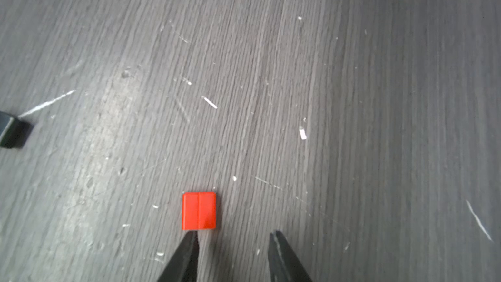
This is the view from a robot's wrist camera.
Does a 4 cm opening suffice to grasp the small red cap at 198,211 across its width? Yep
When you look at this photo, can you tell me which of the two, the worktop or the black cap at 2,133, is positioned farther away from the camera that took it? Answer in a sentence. I think the worktop.
